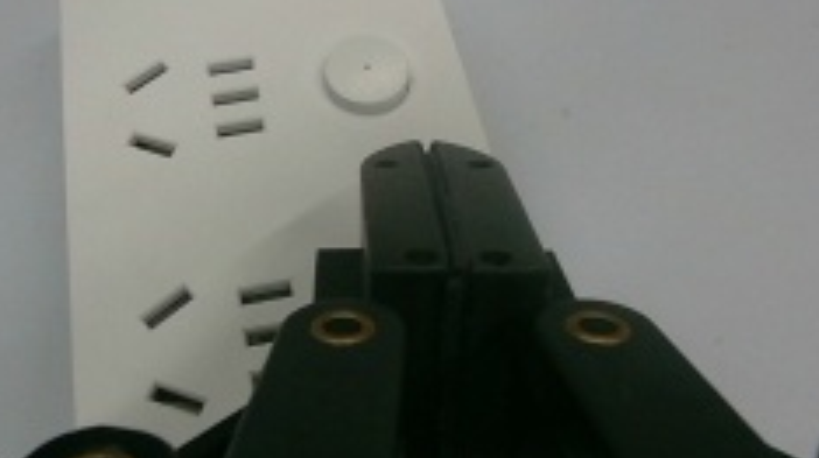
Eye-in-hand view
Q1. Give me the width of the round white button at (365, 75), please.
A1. 1.5 centimeters

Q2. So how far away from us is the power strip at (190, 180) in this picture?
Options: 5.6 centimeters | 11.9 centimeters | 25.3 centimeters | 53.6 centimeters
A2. 11.9 centimeters

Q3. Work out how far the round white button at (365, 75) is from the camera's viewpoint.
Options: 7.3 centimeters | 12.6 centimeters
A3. 12.6 centimeters

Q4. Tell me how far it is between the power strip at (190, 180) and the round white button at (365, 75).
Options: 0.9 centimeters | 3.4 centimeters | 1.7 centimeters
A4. 3.4 centimeters

